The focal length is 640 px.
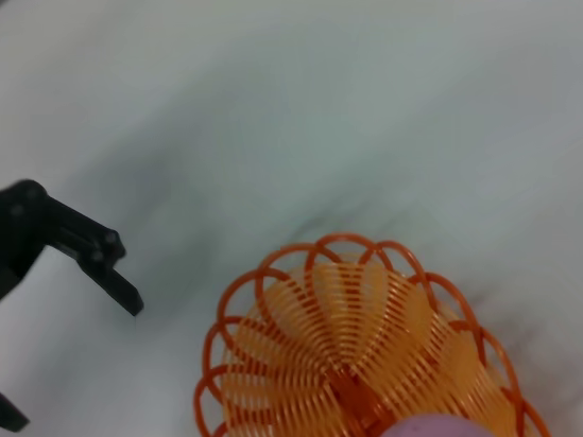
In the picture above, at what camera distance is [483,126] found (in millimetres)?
352

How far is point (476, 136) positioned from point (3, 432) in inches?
12.61

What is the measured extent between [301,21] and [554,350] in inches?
11.54

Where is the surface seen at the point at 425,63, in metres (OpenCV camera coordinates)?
(0.081, -0.094, 0.394)

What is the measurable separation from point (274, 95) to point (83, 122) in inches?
6.79

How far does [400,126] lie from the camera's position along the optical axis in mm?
376

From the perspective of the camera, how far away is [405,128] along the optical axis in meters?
0.37

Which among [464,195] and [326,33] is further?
[326,33]

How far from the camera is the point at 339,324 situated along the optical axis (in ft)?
1.02

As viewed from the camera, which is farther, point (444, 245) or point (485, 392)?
point (444, 245)

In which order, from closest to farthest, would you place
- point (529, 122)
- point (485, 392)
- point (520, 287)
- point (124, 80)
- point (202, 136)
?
point (485, 392) → point (520, 287) → point (529, 122) → point (202, 136) → point (124, 80)

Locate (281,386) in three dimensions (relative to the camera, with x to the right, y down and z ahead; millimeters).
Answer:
(-5, 80, 305)

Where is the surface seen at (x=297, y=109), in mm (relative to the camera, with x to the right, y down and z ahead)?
(4, -71, 419)

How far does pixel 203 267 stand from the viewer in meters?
0.38

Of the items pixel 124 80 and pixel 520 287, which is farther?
pixel 124 80

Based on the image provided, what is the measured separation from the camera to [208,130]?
0.45 m

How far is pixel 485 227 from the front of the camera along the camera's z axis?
319 millimetres

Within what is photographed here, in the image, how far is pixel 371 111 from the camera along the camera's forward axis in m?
0.39

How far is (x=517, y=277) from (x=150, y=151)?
0.27m

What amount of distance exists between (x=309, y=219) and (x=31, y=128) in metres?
0.29

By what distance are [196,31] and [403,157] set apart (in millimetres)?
234

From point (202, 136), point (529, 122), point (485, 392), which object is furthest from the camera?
point (202, 136)

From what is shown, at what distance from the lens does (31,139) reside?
53.2 centimetres
